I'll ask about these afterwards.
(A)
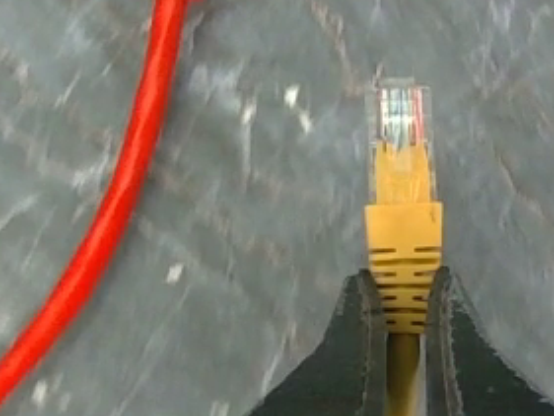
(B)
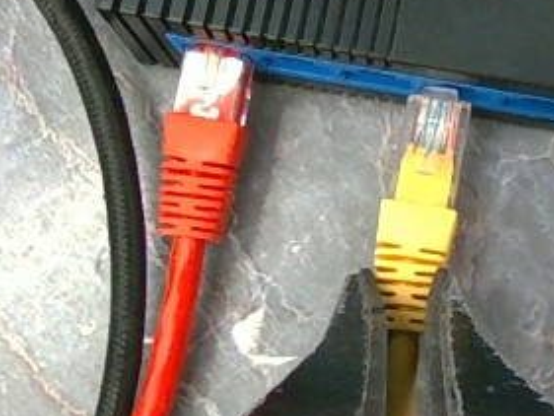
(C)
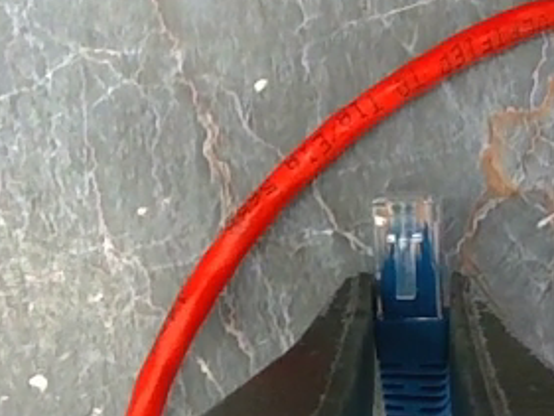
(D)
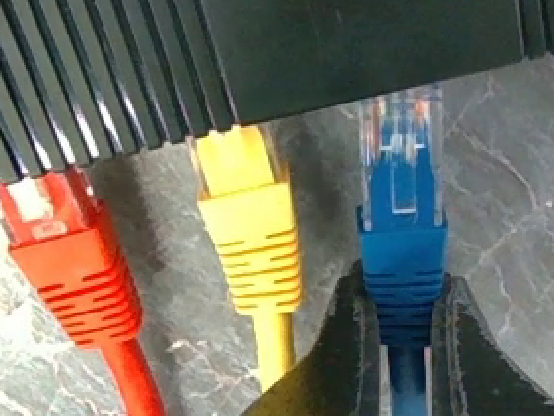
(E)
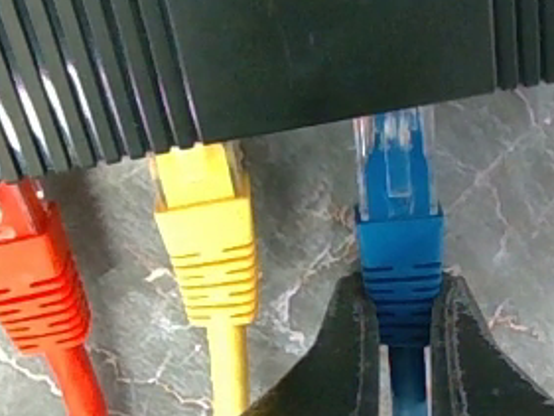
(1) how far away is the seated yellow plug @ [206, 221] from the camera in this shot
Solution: 13 centimeters
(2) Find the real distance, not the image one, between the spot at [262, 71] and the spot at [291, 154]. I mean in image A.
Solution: 2 centimeters
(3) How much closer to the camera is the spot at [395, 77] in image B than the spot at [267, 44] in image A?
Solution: 3 centimeters
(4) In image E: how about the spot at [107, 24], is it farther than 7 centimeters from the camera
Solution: yes
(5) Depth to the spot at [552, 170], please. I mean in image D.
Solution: 14 centimeters
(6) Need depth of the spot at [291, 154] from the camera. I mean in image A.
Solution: 18 centimeters
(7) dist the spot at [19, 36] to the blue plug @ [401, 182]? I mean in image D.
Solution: 5 centimeters
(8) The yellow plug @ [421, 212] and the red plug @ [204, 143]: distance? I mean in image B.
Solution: 4 centimeters
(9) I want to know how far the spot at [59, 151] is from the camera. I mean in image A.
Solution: 17 centimeters
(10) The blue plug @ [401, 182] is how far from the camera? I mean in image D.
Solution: 12 centimeters
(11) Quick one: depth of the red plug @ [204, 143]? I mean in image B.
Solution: 15 centimeters
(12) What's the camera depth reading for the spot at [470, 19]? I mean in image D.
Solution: 11 centimeters
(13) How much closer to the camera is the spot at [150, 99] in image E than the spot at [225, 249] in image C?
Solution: 4 centimeters
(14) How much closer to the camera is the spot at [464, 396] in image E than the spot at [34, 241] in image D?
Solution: 4 centimeters
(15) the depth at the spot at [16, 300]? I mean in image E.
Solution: 13 centimeters
